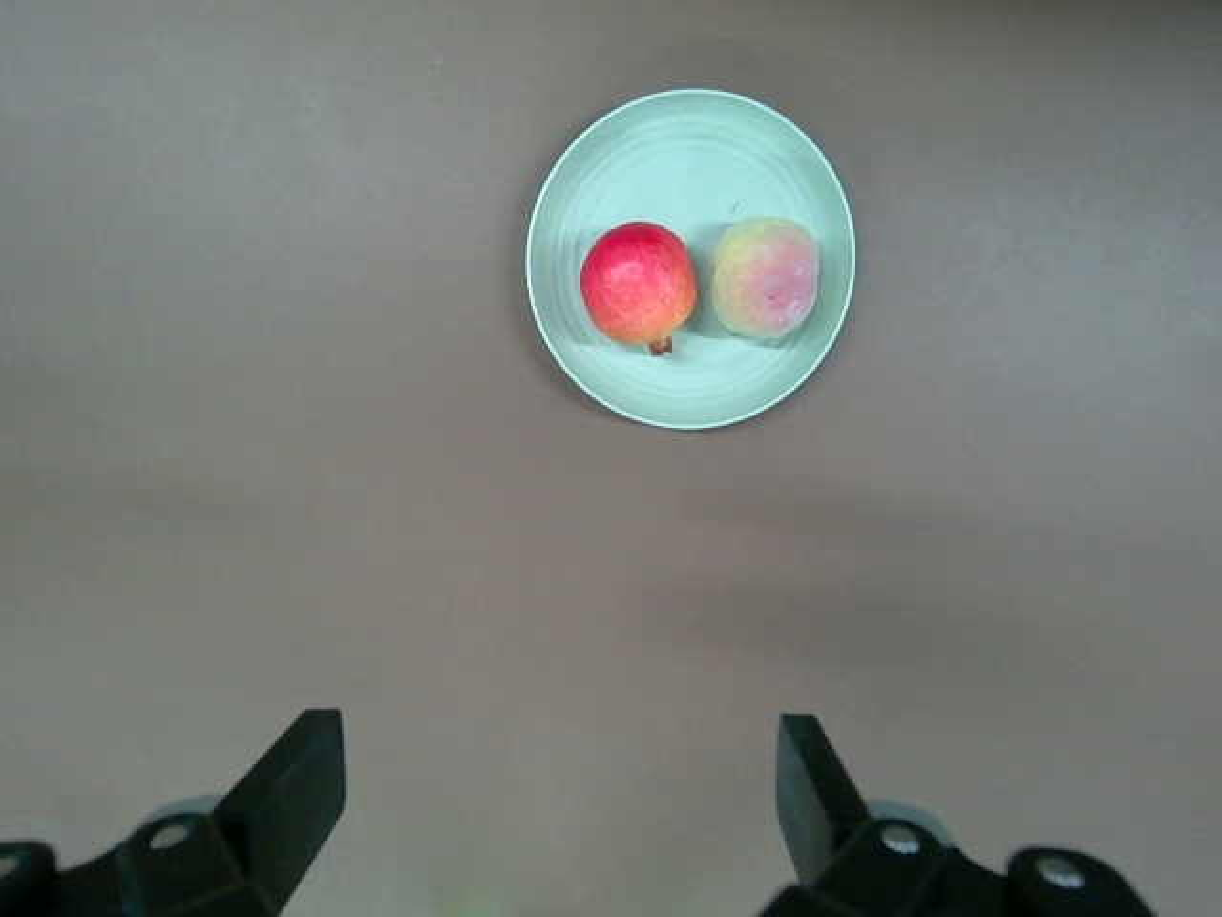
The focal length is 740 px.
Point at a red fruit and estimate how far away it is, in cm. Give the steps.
Position in the image: (638, 272)
Endpoints: (586, 257), (692, 310)
Span in pixels = √((692 − 586)² + (310 − 257)²) = 119 px
Actual span ≈ 7.5 cm
Distance = focal length × actual span ÷ span in pixels = 740 × 7.5 ÷ 119 = 46.6 cm
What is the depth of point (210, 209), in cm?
51.6
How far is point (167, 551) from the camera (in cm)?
56.9
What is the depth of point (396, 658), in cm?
59.0
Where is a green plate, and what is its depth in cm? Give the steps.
Position in the image: (690, 161)
Endpoints: (690, 90), (690, 428)
Span in pixels = 428 − 90 = 338 px
Actual span ≈ 22.8 cm
Distance = focal length × actual span ÷ span in pixels = 740 × 22.8 ÷ 338 = 49.9 cm
